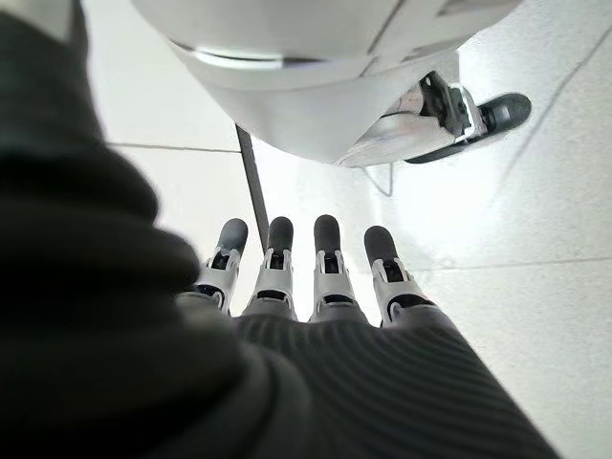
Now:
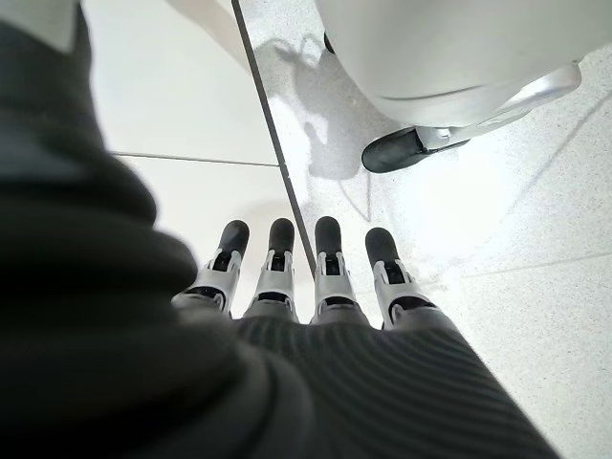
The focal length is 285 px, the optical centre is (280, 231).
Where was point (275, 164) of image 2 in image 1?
[238, 151]
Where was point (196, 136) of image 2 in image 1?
[147, 124]
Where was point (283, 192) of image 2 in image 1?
[243, 179]
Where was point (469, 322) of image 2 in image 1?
hidden
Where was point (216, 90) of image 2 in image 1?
[176, 78]
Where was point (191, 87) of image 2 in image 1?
[146, 76]
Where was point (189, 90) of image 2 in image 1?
[144, 79]
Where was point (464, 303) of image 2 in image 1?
hidden
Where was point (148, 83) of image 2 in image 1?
[98, 75]
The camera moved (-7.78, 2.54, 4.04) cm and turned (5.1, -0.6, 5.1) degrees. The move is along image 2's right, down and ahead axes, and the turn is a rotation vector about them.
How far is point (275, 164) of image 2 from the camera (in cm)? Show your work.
Match in image 1: (238, 151)
Lens distortion: small
Corrected for the turn = (238, 151) rotated by (-5.1, 0.6, -5.1) degrees = (236, 182)
Disparity in x = 236 - 275 = -39 px
Pixels from centre = 236 - 280 = -44 px
Depth = (focal length * move right - pixels from centre * move ahead) / disparity = (285 * (-7.78) - (-44) * 4.04) / (-39) = (-2217.3 - (-177.76)) / (-39) = -2039.54 / (-39) = 52.3 cm
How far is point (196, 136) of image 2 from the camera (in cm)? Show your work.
Match in image 1: (147, 124)
Lens distortion: small
Corrected for the turn = (147, 124) rotated by (-5.1, 0.6, -5.1) degrees = (147, 164)
Disparity in x = 147 - 196 = -49 px
Pixels from centre = 147 - 280 = -133 px
Depth = (focal length * move right - pixels from centre * move ahead) / disparity = (285 * (-7.78) - (-133) * 4.04) / (-49) = (-2217.3 - (-537.32)) / (-49) = -1679.98 / (-49) = 34.3 cm
